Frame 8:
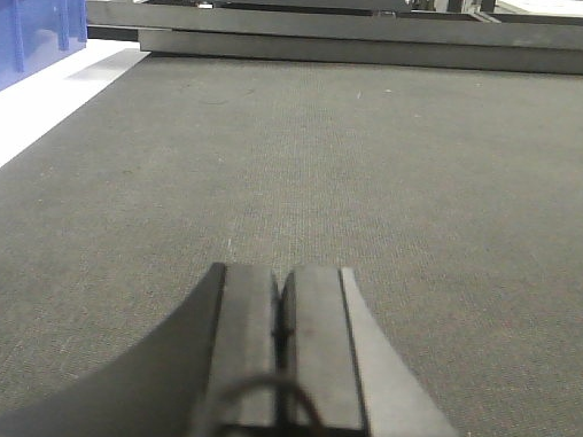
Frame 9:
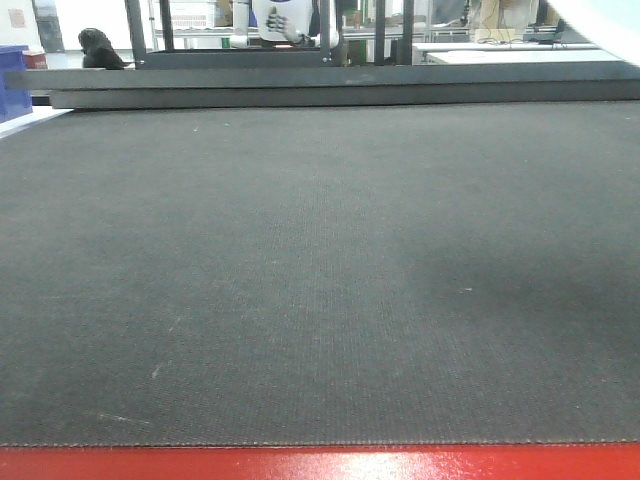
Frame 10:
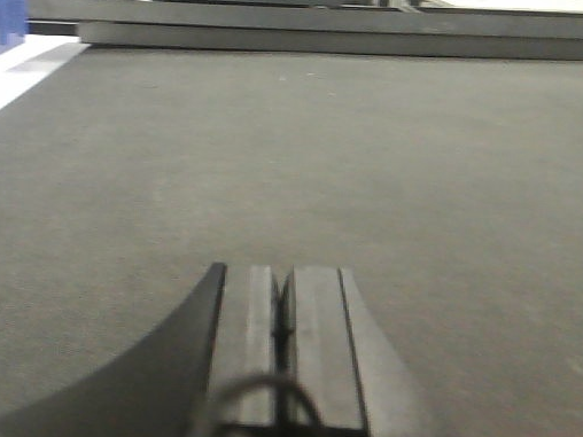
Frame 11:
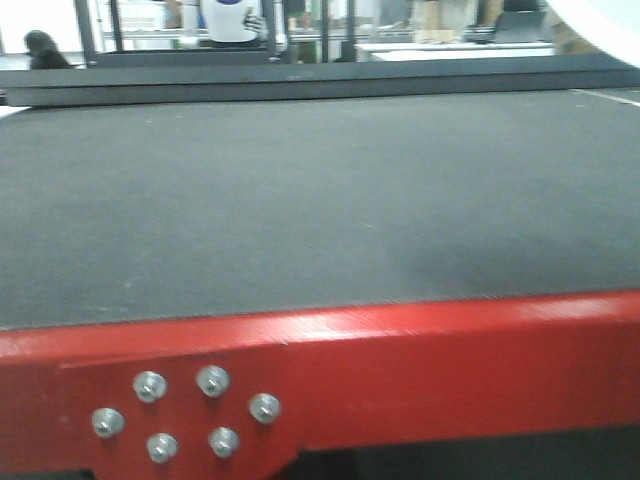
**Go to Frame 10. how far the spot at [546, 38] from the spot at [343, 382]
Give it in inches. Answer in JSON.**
{"answer_in": 58}

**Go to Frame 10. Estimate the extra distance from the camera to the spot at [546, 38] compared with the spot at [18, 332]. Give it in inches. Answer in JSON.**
{"answer_in": 41}

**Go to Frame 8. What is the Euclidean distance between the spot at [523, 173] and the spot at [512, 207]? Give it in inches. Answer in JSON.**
{"answer_in": 4}

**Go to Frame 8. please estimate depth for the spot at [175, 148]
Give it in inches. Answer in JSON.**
{"answer_in": 24}

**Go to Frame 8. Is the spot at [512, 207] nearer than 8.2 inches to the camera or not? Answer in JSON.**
{"answer": false}

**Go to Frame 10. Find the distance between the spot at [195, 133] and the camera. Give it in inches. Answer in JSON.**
{"answer_in": 26}

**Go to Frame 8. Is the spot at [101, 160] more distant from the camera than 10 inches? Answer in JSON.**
{"answer": true}

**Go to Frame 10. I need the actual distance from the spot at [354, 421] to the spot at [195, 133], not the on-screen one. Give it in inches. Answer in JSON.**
{"answer_in": 24}

